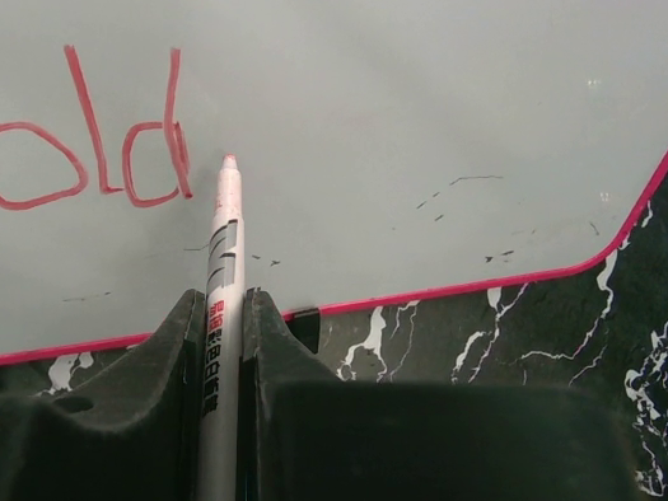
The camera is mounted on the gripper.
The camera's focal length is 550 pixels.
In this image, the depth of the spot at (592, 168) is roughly 25.4 centimetres.
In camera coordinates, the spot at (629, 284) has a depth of 35.8 centimetres.
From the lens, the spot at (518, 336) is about 33.2 centimetres away.
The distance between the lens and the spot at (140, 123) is 17.5 centimetres.
